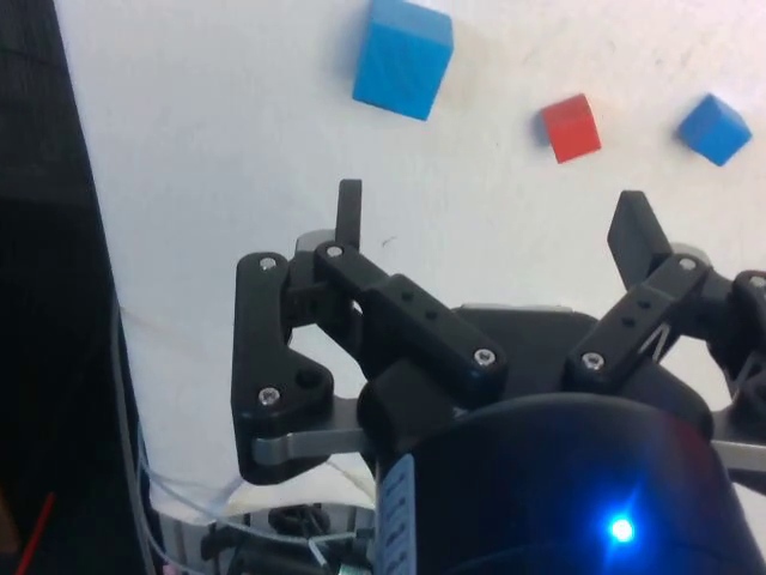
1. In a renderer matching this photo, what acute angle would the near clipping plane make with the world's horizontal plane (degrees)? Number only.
40
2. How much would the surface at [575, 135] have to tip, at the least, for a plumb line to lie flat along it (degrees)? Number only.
87
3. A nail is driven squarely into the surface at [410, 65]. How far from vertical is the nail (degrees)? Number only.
2
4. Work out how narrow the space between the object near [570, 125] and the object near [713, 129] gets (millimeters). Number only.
57
